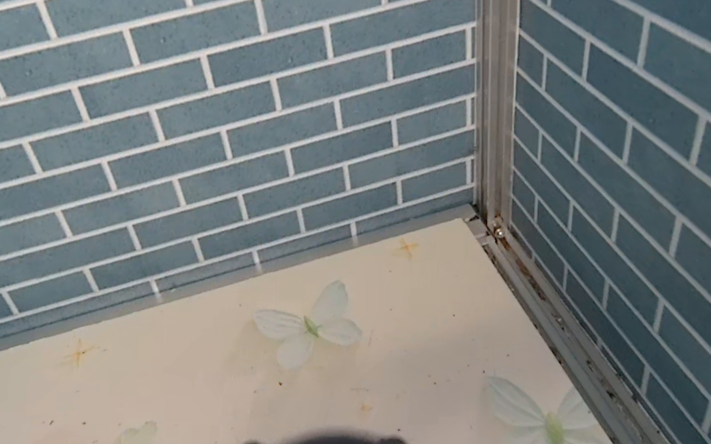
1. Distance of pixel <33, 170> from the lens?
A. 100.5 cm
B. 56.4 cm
B
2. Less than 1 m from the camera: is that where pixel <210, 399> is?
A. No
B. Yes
B
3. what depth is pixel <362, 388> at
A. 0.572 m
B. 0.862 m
A
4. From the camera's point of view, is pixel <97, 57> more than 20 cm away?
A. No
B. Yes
B
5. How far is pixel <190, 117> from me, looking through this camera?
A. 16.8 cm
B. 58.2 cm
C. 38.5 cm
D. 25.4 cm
B
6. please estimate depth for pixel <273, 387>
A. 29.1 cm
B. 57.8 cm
B
